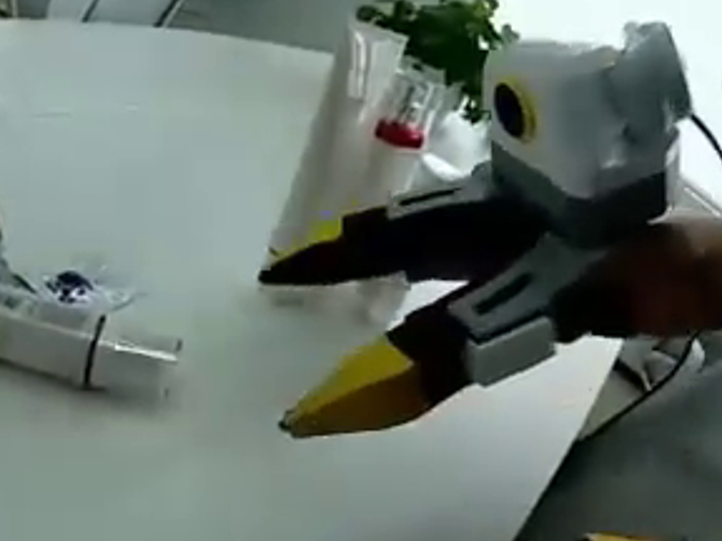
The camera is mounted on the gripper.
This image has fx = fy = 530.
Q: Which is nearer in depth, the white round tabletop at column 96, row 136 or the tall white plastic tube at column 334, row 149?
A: tall white plastic tube
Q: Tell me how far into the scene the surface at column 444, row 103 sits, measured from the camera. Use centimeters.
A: 112.2
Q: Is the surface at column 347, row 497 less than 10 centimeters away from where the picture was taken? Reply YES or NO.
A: NO.
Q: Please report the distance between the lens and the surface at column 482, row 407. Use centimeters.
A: 34.8
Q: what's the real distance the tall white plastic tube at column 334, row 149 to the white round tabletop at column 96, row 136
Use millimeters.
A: 311
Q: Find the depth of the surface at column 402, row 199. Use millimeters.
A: 264
